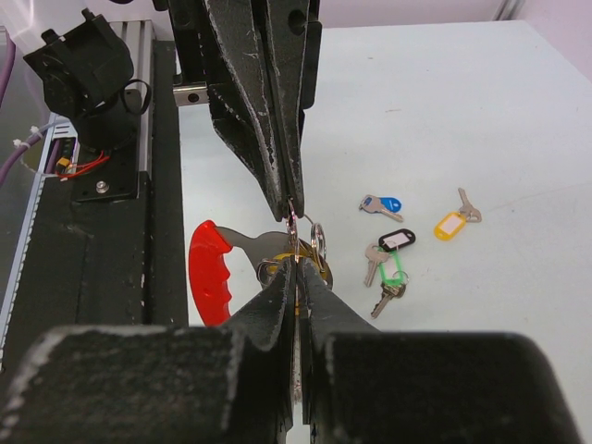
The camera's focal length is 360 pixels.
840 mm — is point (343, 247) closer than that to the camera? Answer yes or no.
Yes.
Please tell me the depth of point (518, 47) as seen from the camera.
Approx. 655 mm.
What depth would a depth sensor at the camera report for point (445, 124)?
Approx. 522 mm.
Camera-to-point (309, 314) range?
Approx. 87 mm.
